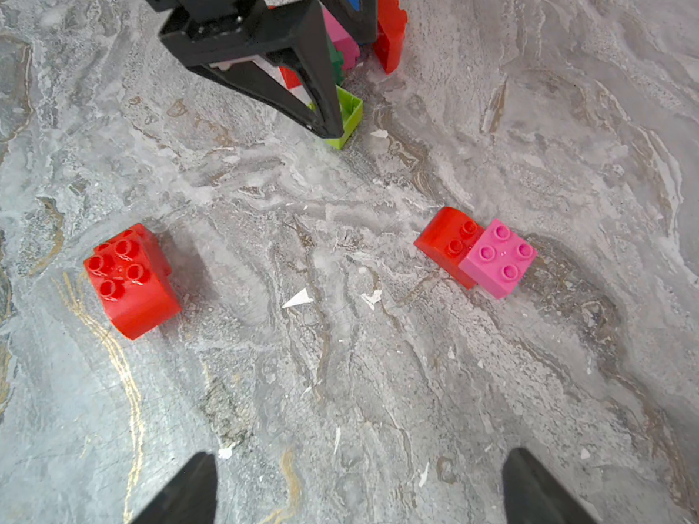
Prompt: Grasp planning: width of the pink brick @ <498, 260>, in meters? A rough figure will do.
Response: 0.03m

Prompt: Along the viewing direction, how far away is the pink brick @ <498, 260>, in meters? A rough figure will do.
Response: 0.24m

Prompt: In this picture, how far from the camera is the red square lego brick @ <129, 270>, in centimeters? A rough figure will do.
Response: 22cm

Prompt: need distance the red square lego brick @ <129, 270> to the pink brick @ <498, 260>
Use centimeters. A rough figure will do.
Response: 21cm

